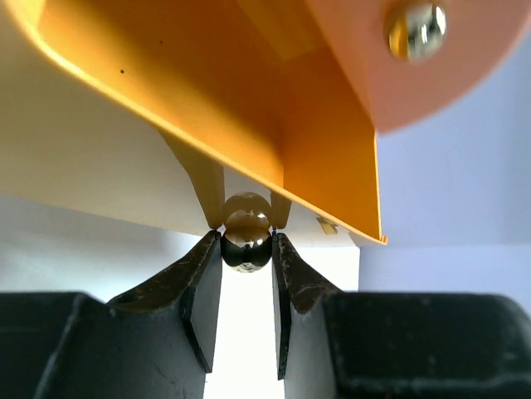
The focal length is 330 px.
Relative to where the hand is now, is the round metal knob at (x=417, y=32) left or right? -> right
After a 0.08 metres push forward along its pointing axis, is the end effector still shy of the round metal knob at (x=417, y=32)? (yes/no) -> No
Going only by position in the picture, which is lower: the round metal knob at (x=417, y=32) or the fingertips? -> The fingertips
